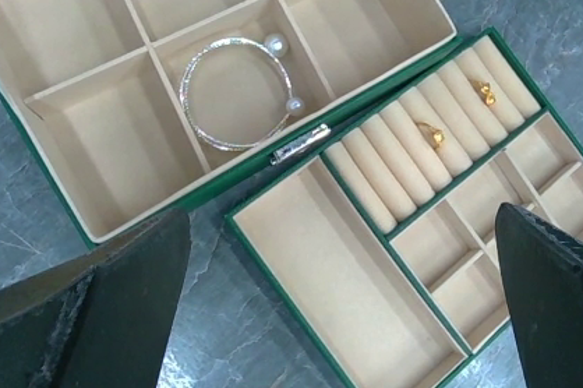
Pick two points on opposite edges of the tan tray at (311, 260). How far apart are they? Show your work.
Actual span ≈ 15.0 cm
Edge pixels: (360, 123), (505, 323)
Span in the image = √((505 − 360)² + (323 − 123)²) = 247 px
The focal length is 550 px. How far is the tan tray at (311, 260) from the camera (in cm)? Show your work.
Distance = focal length × actual span / span in the image = 550 × 15.0 / 247 = 33.4 cm
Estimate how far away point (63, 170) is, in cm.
27.5
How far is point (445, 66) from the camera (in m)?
0.356
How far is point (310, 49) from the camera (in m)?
0.321
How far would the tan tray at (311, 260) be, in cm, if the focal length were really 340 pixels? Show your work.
Distance = focal length × actual span / span in the image = 340 × 15.0 / 247 = 20.6 cm
